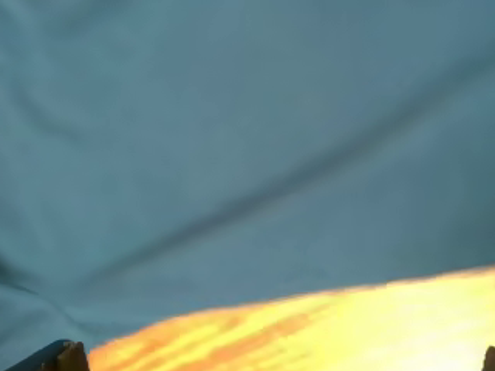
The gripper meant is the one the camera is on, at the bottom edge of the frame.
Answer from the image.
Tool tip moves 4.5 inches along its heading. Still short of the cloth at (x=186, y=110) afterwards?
Yep.
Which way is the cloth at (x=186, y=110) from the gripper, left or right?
Left.
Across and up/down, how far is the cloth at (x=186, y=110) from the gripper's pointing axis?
Left: 2.6 inches and down: 0.9 inches.
